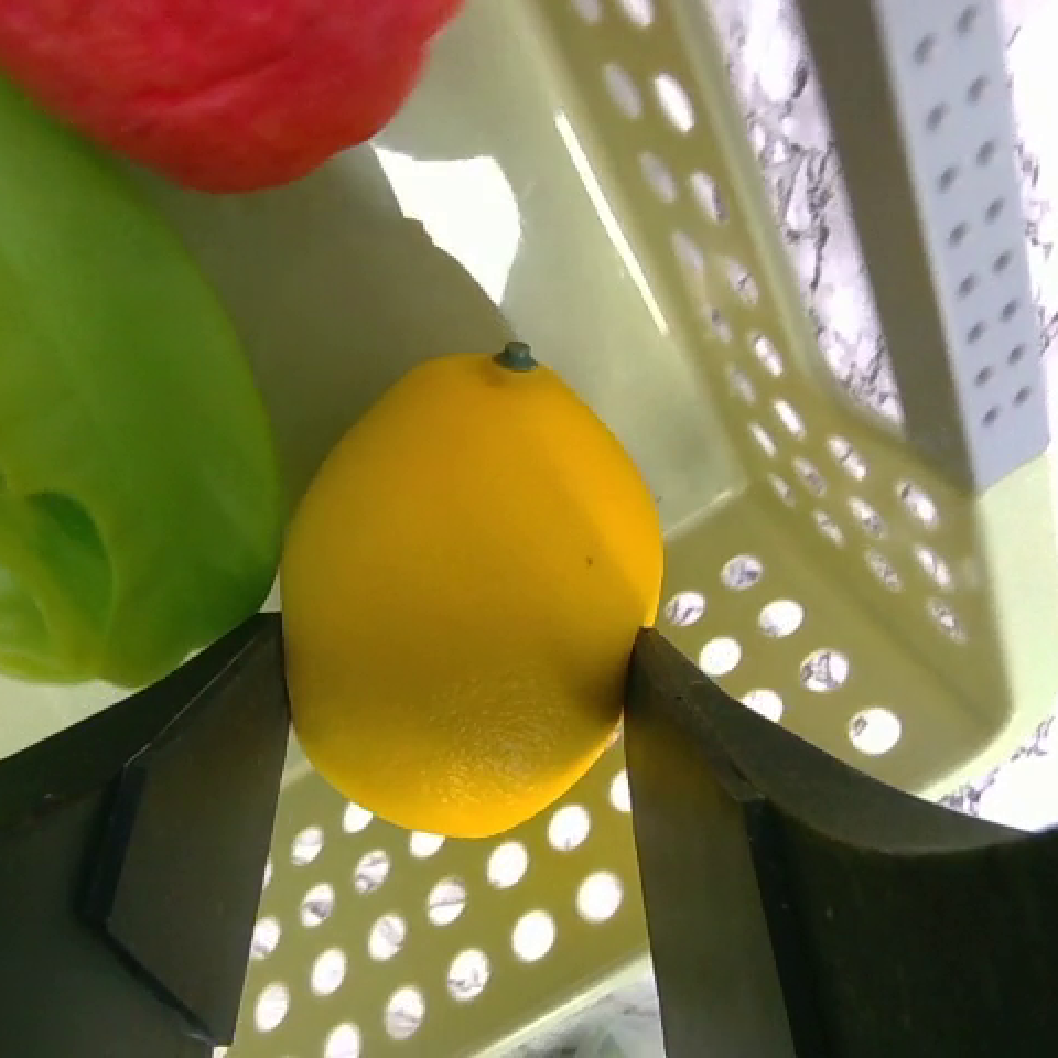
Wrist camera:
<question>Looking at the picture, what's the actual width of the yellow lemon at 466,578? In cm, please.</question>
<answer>6.8 cm</answer>
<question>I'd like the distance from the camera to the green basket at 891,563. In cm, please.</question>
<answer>14.8 cm</answer>
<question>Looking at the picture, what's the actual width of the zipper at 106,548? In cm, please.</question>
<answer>I'd need a view that shows the zipper, and this one doesn't.</answer>
